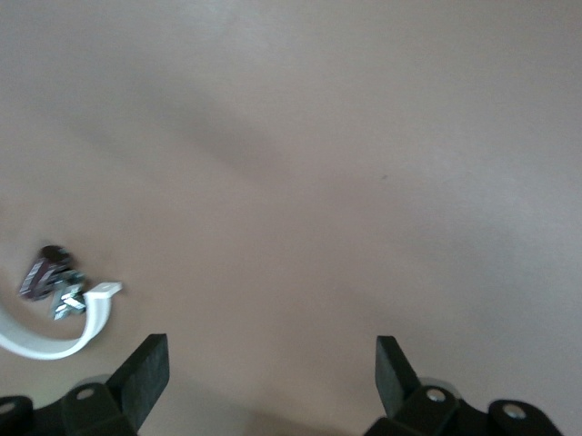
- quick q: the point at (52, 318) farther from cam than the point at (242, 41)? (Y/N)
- Y
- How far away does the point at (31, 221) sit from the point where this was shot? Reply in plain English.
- 37.8 cm.
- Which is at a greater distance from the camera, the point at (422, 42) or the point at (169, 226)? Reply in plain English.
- The more distant is the point at (169, 226).
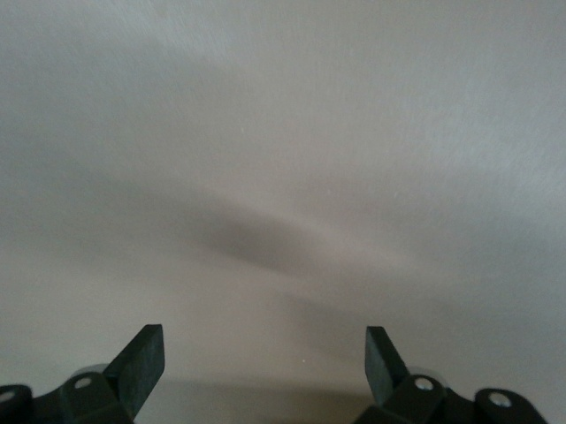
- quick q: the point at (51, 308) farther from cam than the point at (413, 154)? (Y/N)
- Y
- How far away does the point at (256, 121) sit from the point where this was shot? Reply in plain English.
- 19.9 cm.
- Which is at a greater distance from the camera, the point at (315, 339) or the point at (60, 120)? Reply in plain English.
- The more distant is the point at (315, 339).
